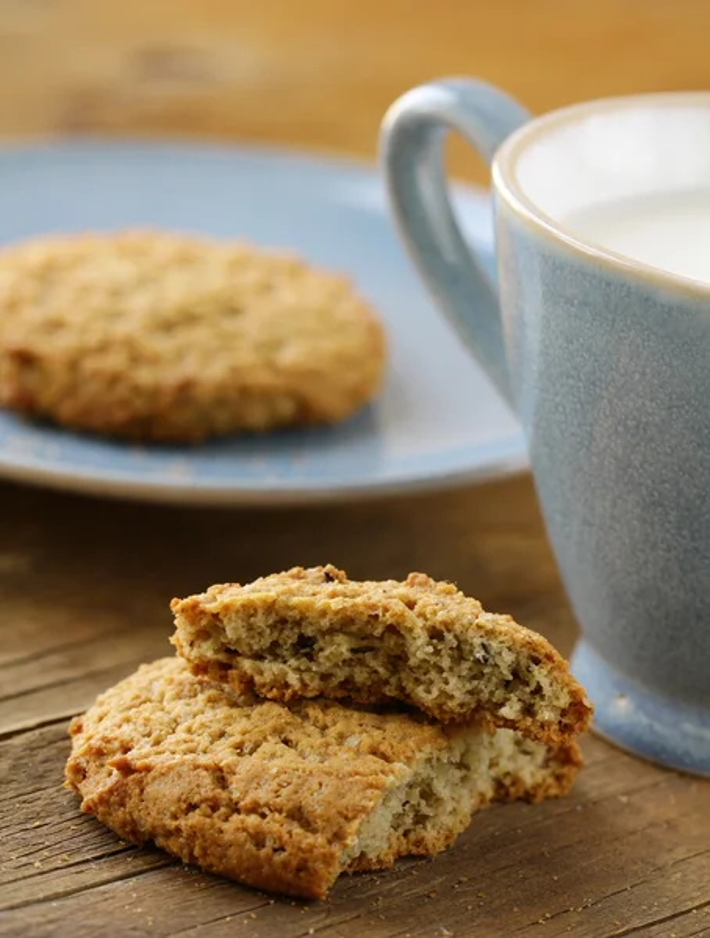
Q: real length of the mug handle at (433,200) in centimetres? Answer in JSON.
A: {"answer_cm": 5.5}
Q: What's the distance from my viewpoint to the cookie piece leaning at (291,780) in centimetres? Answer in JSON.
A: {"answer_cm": 33.1}
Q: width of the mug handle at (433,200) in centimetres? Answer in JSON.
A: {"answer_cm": 2.7}
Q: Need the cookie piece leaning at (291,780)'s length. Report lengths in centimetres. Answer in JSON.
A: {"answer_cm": 7.0}
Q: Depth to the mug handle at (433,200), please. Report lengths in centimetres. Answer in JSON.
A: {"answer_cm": 40.7}
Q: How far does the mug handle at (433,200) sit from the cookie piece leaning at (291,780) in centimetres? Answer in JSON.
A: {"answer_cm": 11.9}
